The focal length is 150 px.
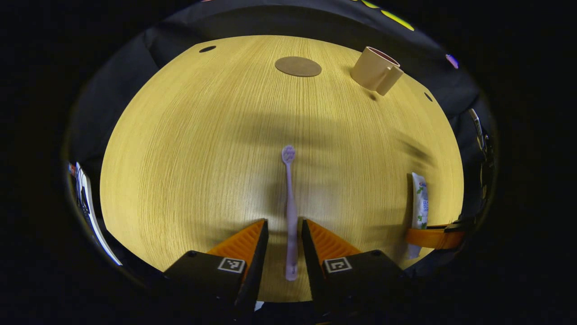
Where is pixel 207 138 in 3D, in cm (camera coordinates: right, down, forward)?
(-9.0, -3.6, 14.1)

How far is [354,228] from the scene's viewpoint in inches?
5.25

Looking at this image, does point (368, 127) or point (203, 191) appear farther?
point (368, 127)

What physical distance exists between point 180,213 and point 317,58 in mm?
364

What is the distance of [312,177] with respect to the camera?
0.465 feet

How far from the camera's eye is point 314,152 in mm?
149

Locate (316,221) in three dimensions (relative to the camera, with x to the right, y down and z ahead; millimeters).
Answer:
(29, 62, 132)

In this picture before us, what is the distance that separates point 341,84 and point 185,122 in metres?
0.240

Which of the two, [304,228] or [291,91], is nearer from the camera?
[304,228]

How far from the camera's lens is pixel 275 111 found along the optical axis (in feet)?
0.519

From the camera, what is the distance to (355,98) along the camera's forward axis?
0.182 meters

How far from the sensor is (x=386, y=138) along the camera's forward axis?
0.549 feet

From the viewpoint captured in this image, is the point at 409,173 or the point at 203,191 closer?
the point at 203,191

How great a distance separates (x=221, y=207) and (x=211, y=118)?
0.118m

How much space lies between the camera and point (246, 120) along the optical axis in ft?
0.497

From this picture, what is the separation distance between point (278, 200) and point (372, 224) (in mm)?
115

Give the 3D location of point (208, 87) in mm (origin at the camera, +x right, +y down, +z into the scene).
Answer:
(-118, -135, 161)

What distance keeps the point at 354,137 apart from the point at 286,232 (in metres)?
0.145

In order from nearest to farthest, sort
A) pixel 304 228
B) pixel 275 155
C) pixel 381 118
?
pixel 304 228 < pixel 275 155 < pixel 381 118

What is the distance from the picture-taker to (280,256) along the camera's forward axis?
0.119 metres

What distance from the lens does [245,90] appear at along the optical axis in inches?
6.46

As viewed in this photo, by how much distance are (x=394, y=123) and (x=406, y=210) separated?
156mm

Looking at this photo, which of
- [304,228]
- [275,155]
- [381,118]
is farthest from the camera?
[381,118]
